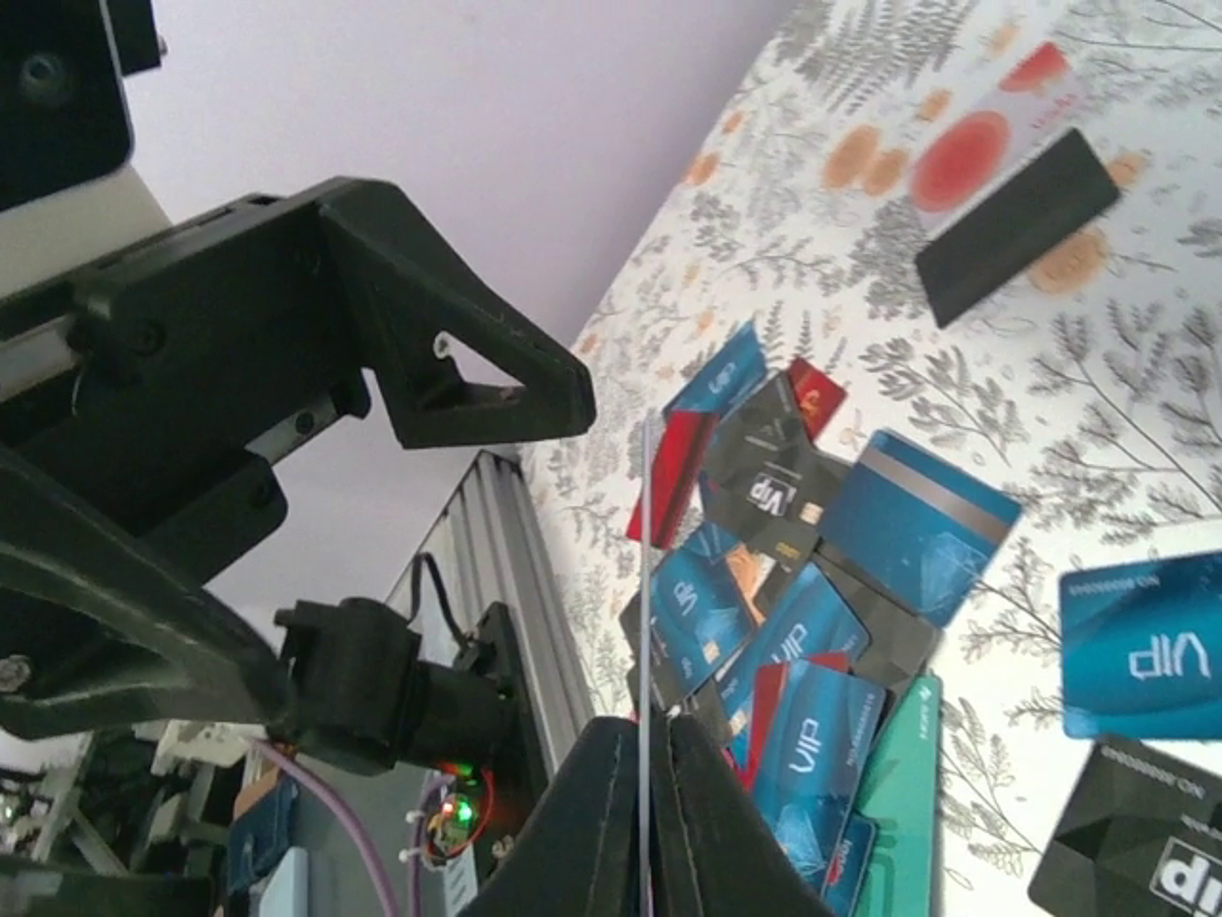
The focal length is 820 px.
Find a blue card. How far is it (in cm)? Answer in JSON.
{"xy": [1173, 677], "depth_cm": 23.3}
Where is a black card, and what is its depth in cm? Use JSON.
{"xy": [1060, 190], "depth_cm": 33.7}
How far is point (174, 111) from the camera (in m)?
0.573
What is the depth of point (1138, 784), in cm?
22.8
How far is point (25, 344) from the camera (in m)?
0.154
